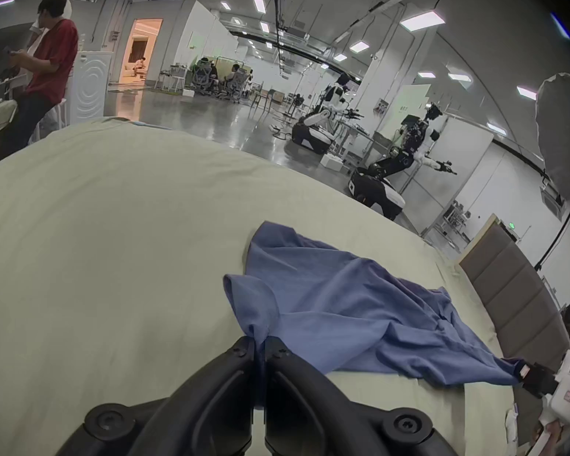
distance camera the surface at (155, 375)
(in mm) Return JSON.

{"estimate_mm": 129}

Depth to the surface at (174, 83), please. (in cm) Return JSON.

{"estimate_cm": 428.4}

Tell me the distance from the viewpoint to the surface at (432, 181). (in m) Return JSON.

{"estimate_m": 2.520}

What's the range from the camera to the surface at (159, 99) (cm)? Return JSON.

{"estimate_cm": 334.9}

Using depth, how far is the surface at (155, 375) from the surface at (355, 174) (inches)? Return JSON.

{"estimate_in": 103.7}

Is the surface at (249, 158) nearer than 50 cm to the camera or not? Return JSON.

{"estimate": false}

